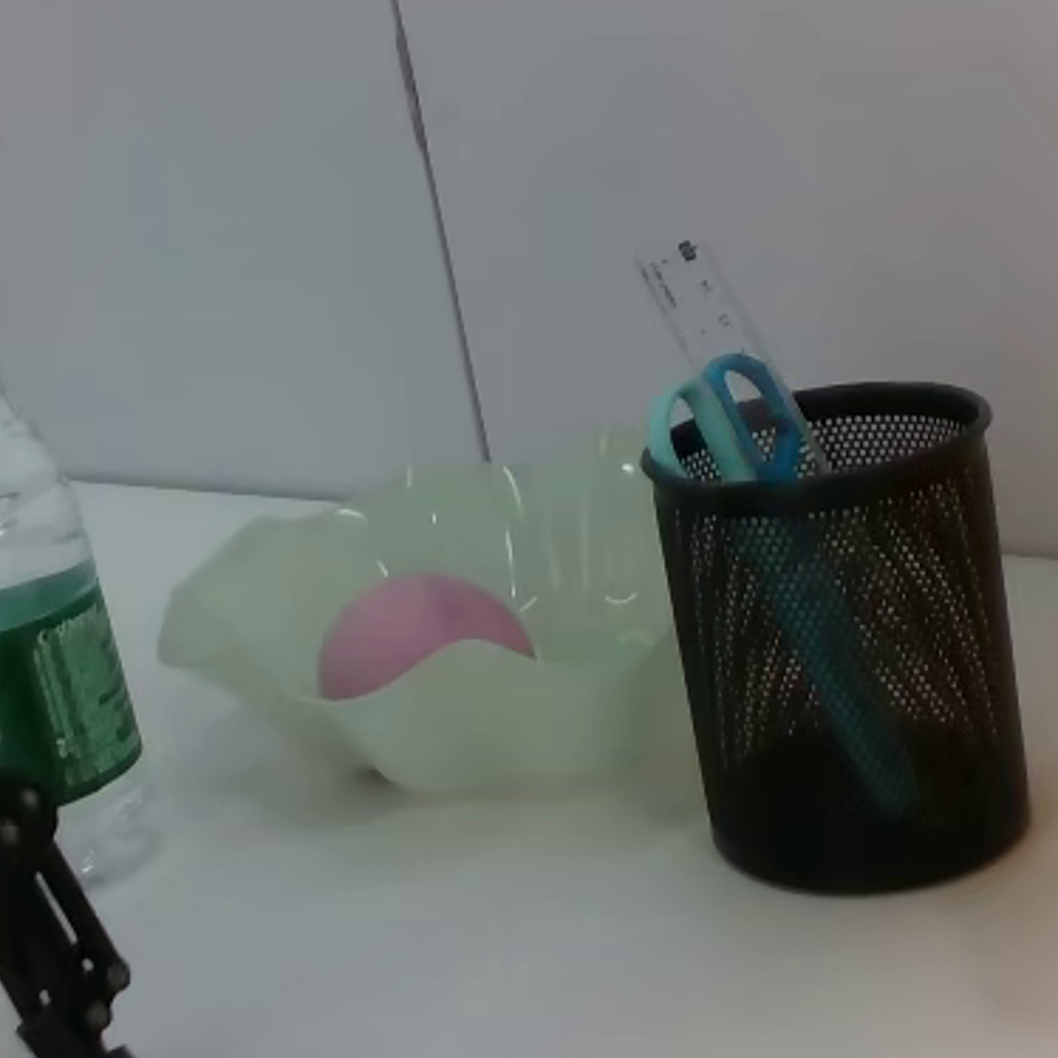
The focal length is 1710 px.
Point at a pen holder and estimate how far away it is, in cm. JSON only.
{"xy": [869, 553], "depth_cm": 38.6}
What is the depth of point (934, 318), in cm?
59.9
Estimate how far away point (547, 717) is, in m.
0.469
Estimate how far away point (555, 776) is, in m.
0.495
